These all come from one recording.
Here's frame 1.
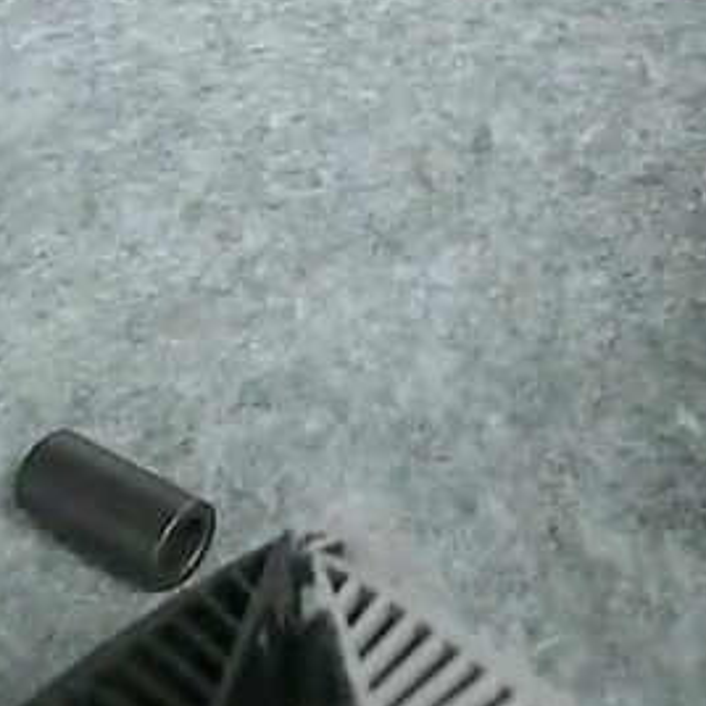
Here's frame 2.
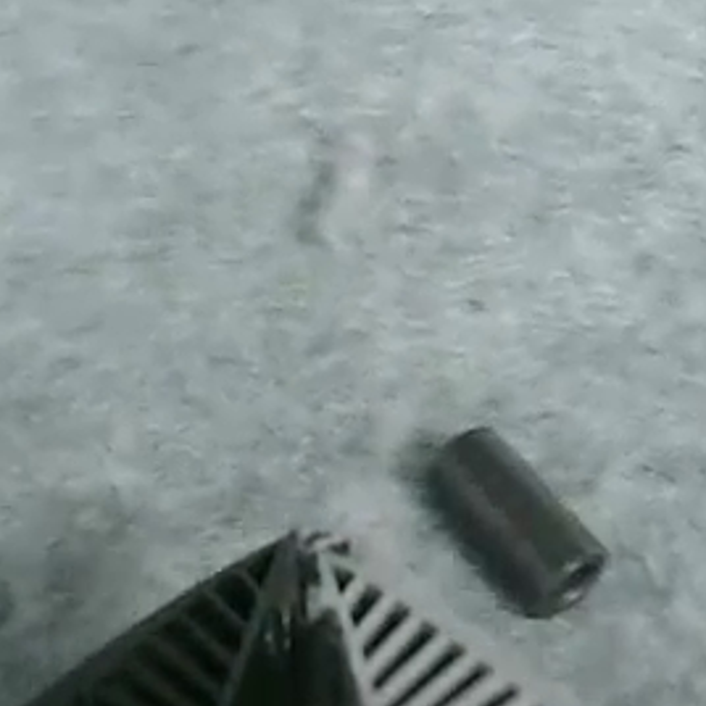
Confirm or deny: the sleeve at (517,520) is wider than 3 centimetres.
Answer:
no
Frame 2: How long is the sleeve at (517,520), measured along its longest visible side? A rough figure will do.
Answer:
roughly 4 centimetres
